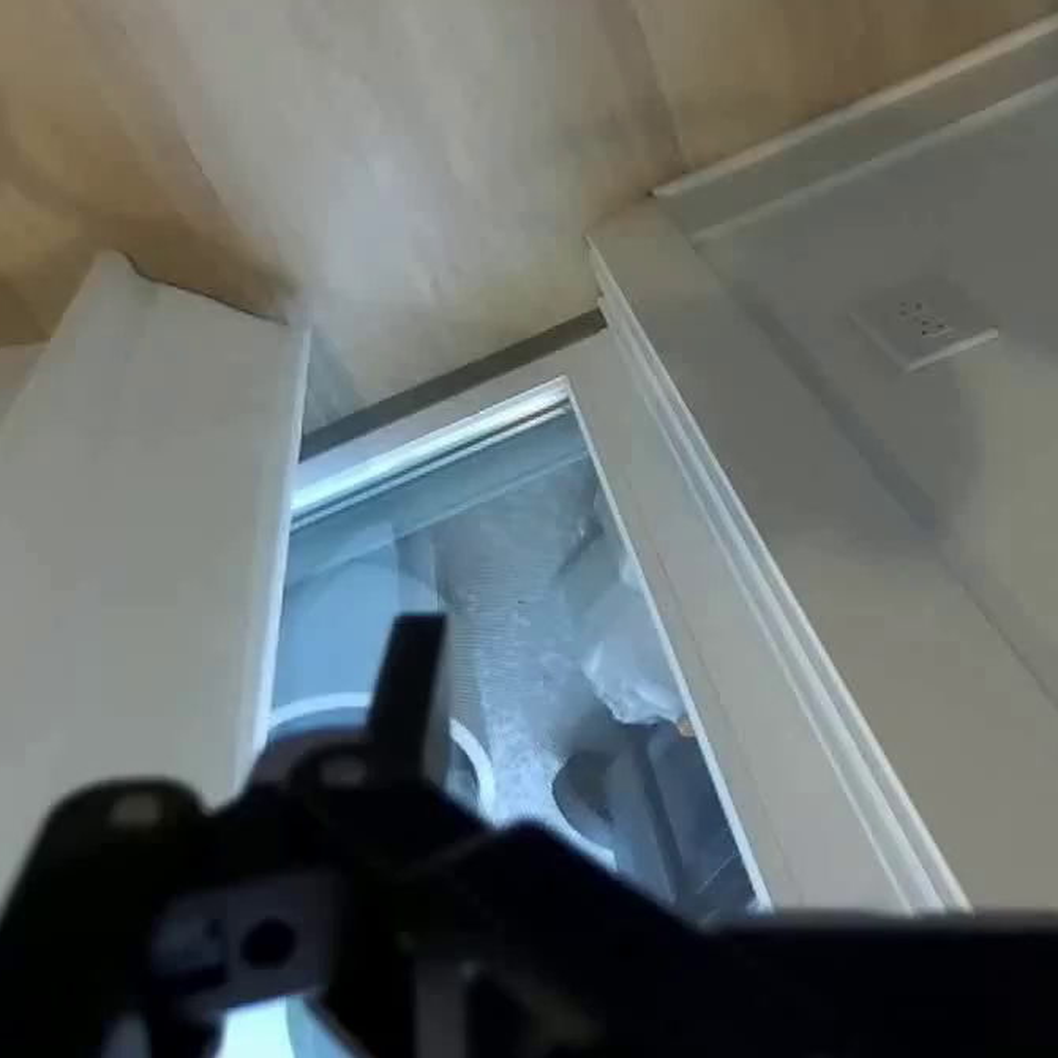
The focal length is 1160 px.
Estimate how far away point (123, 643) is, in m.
0.69
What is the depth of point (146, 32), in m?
1.08
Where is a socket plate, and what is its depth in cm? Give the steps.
Position in the image: (924, 326)
Endpoints: (874, 340), (971, 301)
Size in the image = sqrt((971 - 874)**2 + (340 - 301)**2) = 105 px
True size ~ 7.5 cm
Depth = focal length * true size / size in the image = 1160 * 7.5 / 105 = 82.9 cm
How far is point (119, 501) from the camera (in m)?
0.81
